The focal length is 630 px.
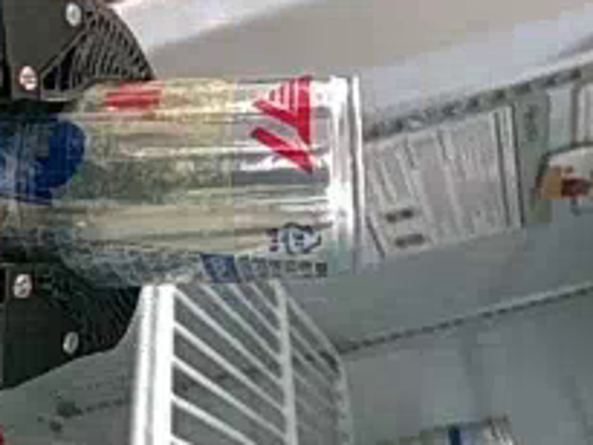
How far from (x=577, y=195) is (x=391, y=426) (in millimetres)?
271

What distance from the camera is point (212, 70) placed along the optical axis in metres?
0.306

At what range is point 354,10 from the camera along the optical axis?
0.928 ft

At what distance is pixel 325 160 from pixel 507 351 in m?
0.470

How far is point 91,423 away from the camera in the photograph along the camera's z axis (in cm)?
64.0

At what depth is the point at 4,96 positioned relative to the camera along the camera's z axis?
0.470ft

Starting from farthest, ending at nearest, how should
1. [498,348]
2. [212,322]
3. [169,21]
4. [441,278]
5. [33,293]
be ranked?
[498,348] > [441,278] > [212,322] > [169,21] > [33,293]

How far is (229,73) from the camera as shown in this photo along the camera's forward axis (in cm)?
30.7

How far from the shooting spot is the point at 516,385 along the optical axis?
551 mm

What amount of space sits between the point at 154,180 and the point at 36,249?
3.5cm

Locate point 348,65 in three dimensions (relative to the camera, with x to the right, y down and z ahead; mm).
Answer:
(26, -78, 306)

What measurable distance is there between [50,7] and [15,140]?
0.112 ft

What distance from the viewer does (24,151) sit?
16.0 cm

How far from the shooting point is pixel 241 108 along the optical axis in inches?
6.30

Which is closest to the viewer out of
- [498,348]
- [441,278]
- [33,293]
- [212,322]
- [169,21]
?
[33,293]

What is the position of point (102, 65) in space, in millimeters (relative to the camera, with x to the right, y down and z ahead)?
(-52, -43, 172)

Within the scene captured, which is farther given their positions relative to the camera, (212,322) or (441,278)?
(441,278)

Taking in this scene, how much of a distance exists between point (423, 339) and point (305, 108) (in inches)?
17.97

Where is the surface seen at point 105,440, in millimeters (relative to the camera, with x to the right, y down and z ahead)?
(-180, 207, 628)

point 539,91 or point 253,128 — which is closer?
point 253,128

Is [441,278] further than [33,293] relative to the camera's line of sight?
Yes

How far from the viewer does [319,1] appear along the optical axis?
11.01 inches

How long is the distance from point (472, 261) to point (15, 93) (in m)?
0.394
